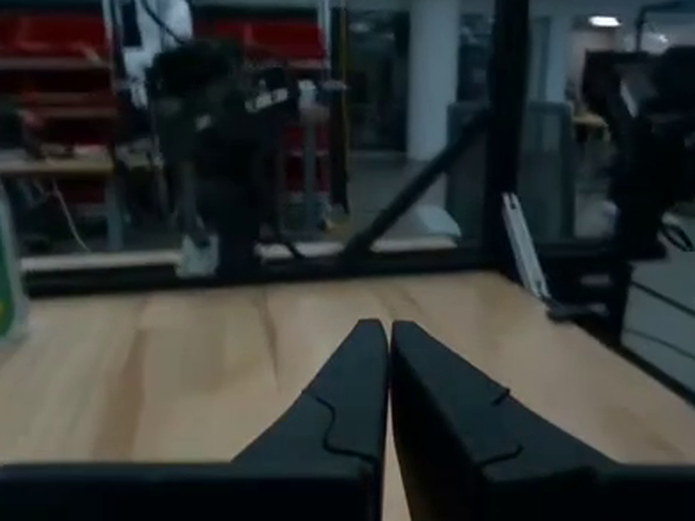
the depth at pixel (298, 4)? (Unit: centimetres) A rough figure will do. It's roughly 475 cm from the lens.
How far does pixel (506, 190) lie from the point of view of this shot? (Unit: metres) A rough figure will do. Depth: 0.83 m.
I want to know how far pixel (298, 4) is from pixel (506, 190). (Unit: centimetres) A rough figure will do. About 446 cm.
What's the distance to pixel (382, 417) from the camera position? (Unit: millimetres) I'd estimate 69 mm.
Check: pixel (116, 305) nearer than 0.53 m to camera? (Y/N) N
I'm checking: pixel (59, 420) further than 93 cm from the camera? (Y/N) N
